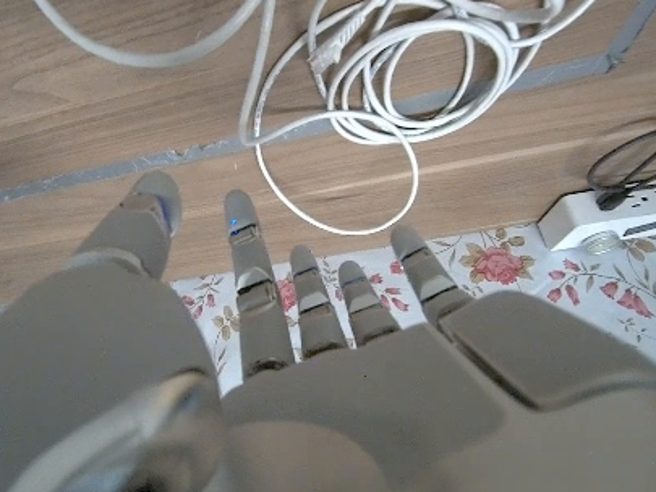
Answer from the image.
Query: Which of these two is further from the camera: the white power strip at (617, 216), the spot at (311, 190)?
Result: The white power strip at (617, 216).
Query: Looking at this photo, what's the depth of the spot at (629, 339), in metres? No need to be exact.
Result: About 0.51 m.
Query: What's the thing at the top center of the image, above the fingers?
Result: It's a loosely coiled white cable.
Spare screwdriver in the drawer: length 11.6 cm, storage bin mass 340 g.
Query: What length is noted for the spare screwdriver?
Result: The spare screwdriver is noted as 11.6 cm long.
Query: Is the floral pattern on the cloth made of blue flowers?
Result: No, the flowers on the cloth are pink and red, on a white background.
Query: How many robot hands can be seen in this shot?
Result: There is one robot hand in view.
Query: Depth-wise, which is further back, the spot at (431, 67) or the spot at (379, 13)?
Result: The spot at (431, 67).
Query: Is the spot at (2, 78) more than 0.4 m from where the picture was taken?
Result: No.
